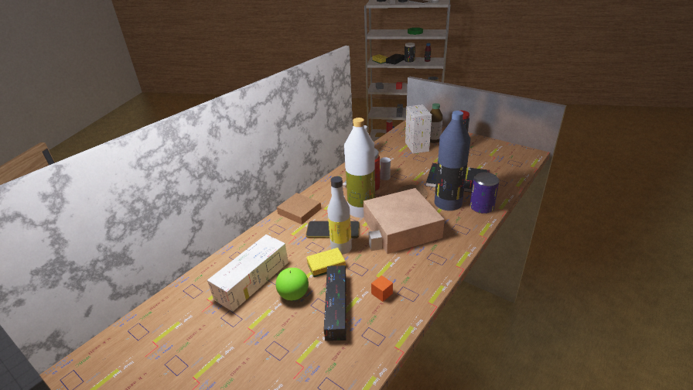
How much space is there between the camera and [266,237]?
1.150 metres

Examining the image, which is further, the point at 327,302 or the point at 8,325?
the point at 8,325

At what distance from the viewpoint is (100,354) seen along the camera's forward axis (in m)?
0.947

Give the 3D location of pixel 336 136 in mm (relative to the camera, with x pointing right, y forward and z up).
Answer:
(-52, 2095, 291)

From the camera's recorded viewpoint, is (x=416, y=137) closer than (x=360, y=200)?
No

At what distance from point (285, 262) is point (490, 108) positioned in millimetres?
1039

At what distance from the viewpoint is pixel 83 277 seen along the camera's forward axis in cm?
127.7

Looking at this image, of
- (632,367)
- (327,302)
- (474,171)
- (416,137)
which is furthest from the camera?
(632,367)

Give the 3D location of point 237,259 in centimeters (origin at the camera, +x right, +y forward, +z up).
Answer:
(-28.1, 108.1, -16.6)

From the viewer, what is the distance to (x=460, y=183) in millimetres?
1274

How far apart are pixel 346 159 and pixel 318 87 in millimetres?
751

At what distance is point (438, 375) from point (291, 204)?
1011 mm

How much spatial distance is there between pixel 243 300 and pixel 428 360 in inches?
42.94

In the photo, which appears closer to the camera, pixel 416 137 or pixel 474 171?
pixel 474 171

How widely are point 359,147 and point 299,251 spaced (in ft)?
1.121

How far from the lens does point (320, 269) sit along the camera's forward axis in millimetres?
1106

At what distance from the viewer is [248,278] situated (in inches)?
41.04

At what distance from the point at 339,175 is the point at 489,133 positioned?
65.8cm

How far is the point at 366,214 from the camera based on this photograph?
1.278m

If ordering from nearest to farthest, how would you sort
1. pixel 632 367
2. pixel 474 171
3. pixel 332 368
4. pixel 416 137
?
pixel 332 368 → pixel 474 171 → pixel 416 137 → pixel 632 367

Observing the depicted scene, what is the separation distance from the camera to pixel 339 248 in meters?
1.172

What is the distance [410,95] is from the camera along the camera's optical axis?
6.097ft

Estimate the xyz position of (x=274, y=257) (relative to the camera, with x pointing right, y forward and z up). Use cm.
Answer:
(-18.8, 110.7, -16.4)
